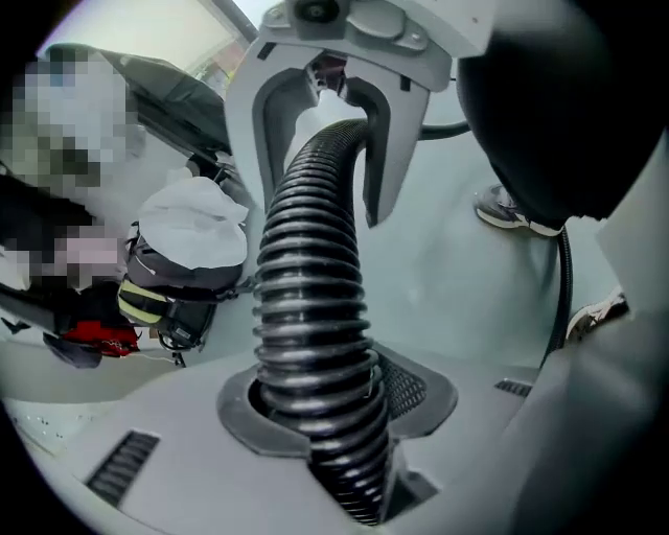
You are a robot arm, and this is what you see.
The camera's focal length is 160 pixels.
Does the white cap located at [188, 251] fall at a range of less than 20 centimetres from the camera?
no
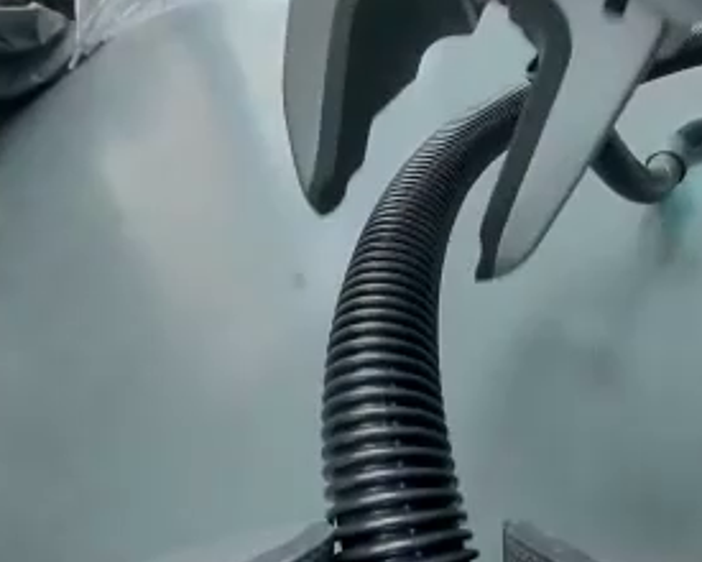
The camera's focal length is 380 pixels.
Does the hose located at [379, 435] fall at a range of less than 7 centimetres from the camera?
no
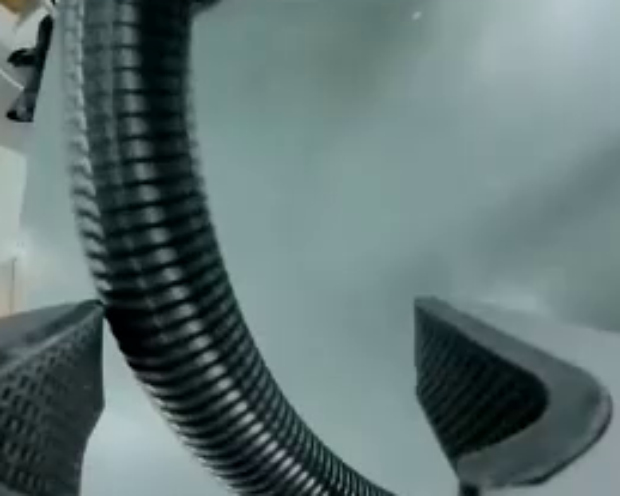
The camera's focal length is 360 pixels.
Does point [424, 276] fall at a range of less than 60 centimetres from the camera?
yes
